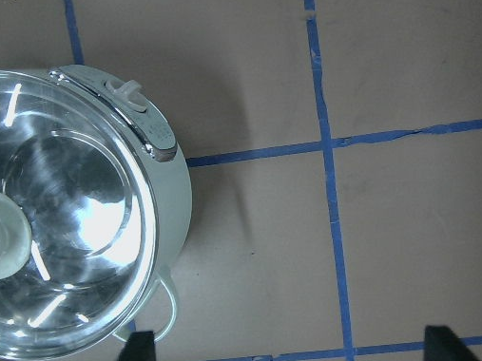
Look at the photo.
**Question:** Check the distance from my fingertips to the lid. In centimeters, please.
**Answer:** 36.3 centimeters

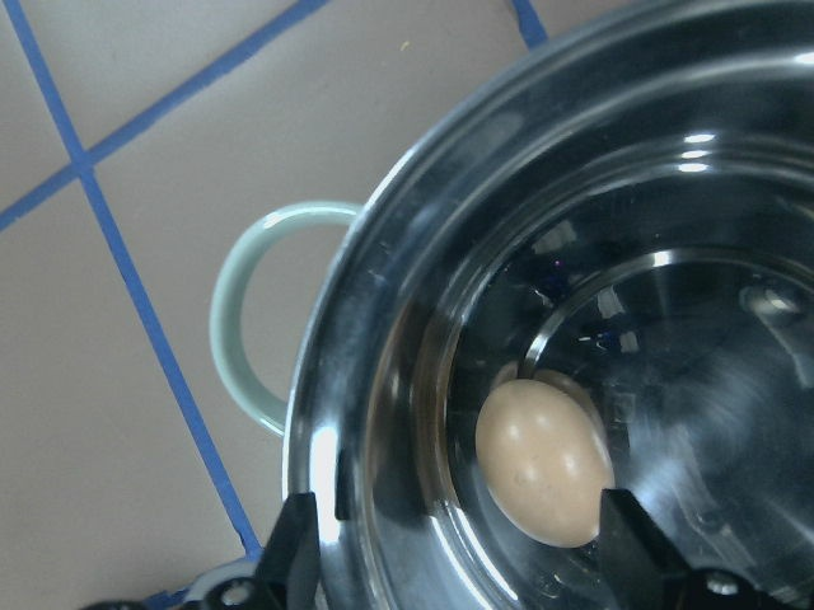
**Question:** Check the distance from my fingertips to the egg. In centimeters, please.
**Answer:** 6.0 centimeters

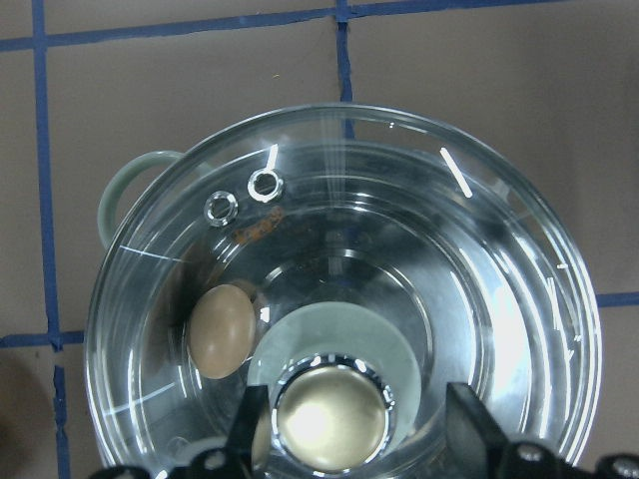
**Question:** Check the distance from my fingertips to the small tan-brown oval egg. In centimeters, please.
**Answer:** 14.4 centimeters

